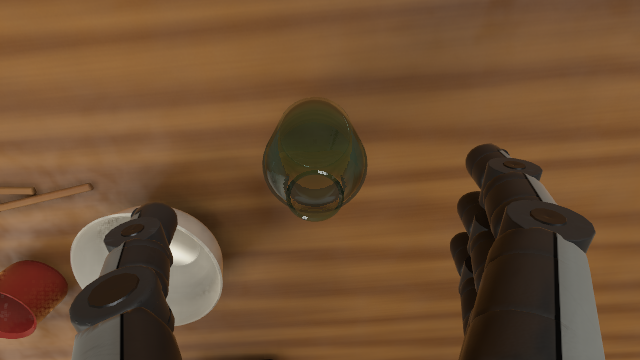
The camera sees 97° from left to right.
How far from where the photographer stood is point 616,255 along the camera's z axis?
13.33 inches

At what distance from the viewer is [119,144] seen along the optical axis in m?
0.273

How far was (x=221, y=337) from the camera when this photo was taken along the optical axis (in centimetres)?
38.8

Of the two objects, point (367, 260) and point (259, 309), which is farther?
point (259, 309)

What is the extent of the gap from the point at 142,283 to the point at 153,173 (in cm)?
23.6

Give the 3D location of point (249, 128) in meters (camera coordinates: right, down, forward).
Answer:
(-0.067, -0.049, 0.268)

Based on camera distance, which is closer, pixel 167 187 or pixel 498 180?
pixel 498 180

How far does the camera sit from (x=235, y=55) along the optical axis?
0.242m

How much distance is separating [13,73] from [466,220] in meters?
0.368

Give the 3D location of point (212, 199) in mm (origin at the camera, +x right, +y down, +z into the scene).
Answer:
(-114, 21, 299)

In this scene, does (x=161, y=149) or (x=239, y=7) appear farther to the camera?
(x=161, y=149)

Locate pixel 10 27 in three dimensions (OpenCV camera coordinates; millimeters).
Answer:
(-253, -125, 231)

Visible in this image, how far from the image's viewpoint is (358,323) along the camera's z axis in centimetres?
38.1

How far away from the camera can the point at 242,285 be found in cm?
35.0

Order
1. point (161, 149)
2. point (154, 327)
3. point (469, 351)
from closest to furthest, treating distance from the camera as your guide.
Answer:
point (469, 351)
point (154, 327)
point (161, 149)

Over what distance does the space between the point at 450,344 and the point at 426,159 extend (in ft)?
0.954

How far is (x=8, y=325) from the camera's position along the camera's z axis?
32.0 cm

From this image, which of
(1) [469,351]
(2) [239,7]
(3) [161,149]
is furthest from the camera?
(3) [161,149]

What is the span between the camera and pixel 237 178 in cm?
29.0

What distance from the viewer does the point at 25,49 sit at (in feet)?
0.780

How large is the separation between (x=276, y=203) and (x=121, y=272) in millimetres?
215

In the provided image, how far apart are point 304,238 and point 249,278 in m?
0.090

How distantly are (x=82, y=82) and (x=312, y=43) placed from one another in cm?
20.6
